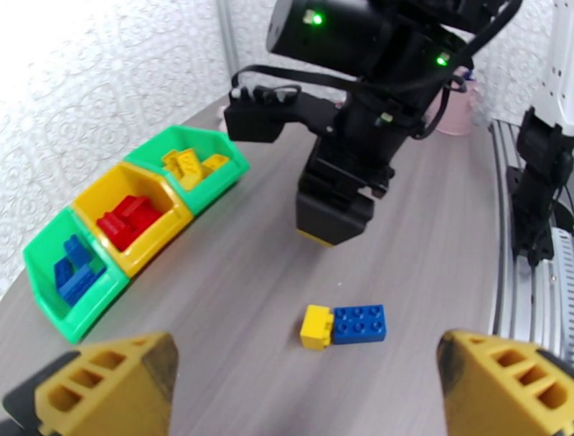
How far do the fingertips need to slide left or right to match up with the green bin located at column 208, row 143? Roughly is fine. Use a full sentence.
Taken left-right from the claw, the green bin located at column 208, row 143 is located 148 millimetres left.
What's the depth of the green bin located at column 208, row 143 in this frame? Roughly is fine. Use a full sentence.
The green bin located at column 208, row 143 lies at roughly 455 millimetres from the camera.
